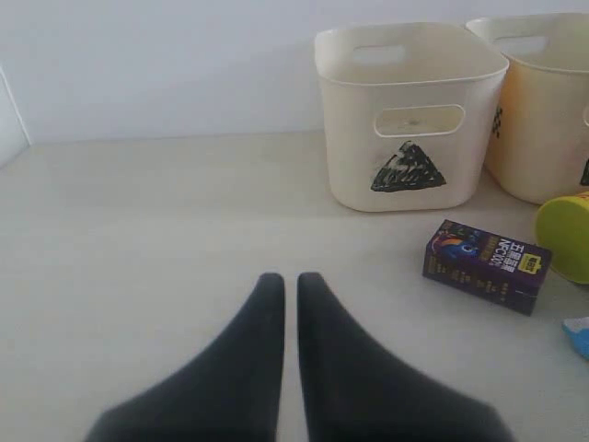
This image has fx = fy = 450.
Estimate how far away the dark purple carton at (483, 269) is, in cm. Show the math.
Physical size ≈ 5.4 cm
Edges: (474, 294), (496, 235)
Size in pixels = √((496 - 474)² + (294 - 235)²) = 63 px
Distance from the camera = focal length × physical size / size in pixels = 450 × 5.4 / 63 = 38.6 cm
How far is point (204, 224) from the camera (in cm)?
49.8
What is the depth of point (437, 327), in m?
0.350
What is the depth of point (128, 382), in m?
0.330
